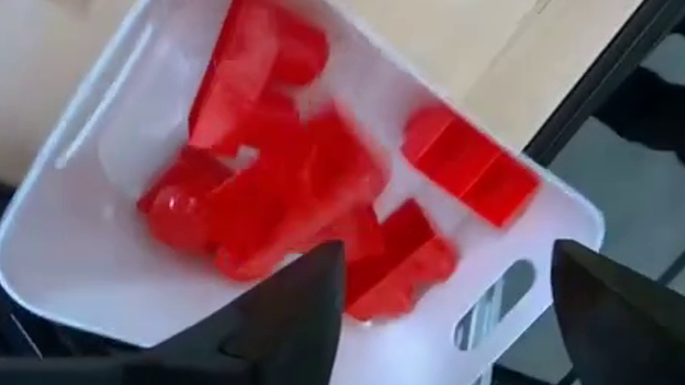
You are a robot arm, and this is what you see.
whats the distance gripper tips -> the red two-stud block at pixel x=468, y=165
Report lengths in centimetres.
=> 11.3 centimetres
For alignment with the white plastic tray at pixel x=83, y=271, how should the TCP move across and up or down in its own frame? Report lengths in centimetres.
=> 12.1 centimetres left and 3.0 centimetres down
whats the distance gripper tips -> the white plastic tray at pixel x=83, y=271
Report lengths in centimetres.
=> 13.3 centimetres
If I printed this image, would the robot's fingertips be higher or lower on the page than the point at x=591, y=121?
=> lower
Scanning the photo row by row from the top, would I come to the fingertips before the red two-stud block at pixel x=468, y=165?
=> no
